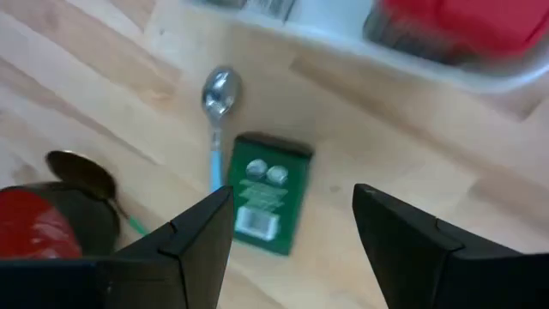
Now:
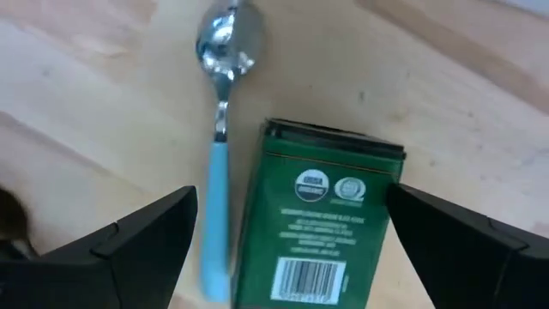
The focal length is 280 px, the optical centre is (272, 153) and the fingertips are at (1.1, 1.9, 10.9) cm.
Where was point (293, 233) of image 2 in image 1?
[246, 194]
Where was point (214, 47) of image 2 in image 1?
[212, 95]
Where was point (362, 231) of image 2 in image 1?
[287, 198]
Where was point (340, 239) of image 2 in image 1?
[274, 201]
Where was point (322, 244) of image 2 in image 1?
[263, 202]
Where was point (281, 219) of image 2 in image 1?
[239, 186]
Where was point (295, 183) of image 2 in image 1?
[247, 170]
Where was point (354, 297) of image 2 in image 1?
[283, 237]
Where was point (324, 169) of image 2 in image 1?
[264, 160]
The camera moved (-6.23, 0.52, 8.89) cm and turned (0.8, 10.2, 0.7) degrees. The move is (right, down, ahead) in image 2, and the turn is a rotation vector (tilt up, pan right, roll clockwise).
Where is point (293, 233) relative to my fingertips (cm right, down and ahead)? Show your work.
Same point in image 1: (246, 194)
Lens distortion: small
Without the rotation = (246, 194) rotated by (-0.8, -10.2, -0.7) degrees = (195, 200)
Disparity in x = 195 - 293 = -98 px
Pixels from centre = 195 - 272 = -77 px
Depth = (focal length * move right - pixels from centre * move ahead) / disparity = (280 * (-6.23) - (-77) * 8.89) / (-98) = (-1744.4 - (-684.53)) / (-98) = -1059.87 / (-98) = 10.8 cm
Right of the camera = (x - centre x) * depth / focal length = (293 - 272) * 10.8 / 280 = 0.8 cm
Down from the camera = (y - centre y) * depth / focal length = (233 - 153) * 10.8 / 280 = 3.1 cm
From the fingertips = (right, down, depth) - fingertips = (0.8, 3.1, 10.8) - (1.1, 1.9, 10.9) = (-0.3, 1.2, -0.1) cm
Would closing now pinch that exact spot? maybe
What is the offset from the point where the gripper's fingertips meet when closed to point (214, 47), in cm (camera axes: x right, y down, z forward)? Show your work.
Same point in image 1: (212, 95)
Lens distortion: small
Without the rotation = (212, 95) rotated by (-0.8, -10.2, -0.7) degrees = (157, 97)
Disparity in x = 157 - 214 = -57 px
Pixels from centre = 157 - 272 = -115 px
Depth = (focal length * move right - pixels from centre * move ahead) / disparity = (280 * (-6.23) - (-115) * 8.89) / (-57) = (-1744.4 - (-1022.35)) / (-57) = -722.05 / (-57) = 12.7 cm
Right of the camera = (x - centre x) * depth / focal length = (214 - 272) * 12.7 / 280 = -2.6 cm
Down from the camera = (y - centre y) * depth / focal length = (47 - 153) * 12.7 / 280 = -4.8 cm
From the fingertips = (right, down, depth) - fingertips = (-2.6, -4.8, 12.7) - (1.1, 1.9, 10.9) = (-3.7, -6.7, 1.8) cm
Would closing now pinch that exact spot? no
